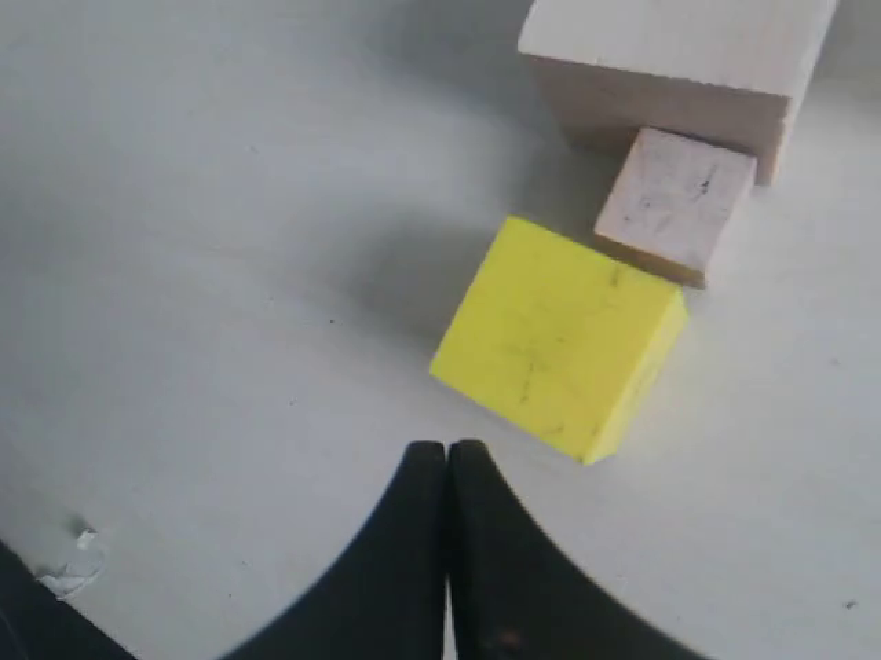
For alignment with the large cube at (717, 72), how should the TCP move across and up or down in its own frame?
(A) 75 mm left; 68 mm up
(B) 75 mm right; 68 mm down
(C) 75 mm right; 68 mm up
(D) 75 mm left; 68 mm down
C
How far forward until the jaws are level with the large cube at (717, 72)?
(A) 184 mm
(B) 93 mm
B
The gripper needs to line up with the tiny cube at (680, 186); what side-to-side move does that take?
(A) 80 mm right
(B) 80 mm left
A
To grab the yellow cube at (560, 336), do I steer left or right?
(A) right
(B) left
A
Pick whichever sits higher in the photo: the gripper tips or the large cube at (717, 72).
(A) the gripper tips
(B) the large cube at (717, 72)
B
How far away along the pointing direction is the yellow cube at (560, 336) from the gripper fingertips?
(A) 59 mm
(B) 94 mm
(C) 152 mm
B
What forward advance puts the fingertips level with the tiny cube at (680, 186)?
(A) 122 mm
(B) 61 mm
A
